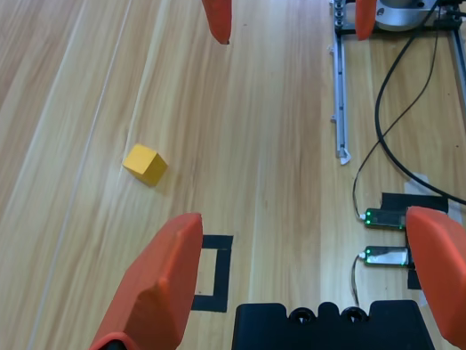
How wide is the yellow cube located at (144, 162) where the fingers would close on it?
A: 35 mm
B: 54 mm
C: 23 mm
B
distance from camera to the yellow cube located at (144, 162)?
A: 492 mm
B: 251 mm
A
